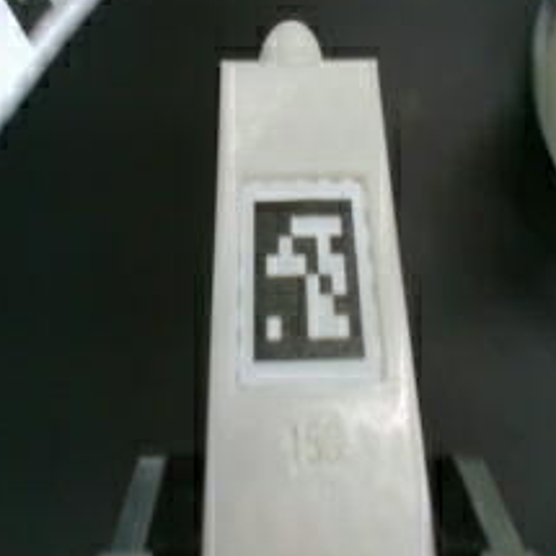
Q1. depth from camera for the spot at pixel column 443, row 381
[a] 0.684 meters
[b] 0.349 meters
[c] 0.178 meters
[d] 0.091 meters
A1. c

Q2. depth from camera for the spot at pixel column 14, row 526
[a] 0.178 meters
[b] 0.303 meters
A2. a

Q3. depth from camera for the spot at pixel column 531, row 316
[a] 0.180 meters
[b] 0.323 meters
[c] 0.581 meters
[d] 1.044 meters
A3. a

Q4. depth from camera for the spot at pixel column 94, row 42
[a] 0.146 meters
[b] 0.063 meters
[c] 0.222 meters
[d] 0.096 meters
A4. c

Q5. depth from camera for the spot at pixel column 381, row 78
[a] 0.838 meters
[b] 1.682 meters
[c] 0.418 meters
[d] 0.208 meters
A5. d

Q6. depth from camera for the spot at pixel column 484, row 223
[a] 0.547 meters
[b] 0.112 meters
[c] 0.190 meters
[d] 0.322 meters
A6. c

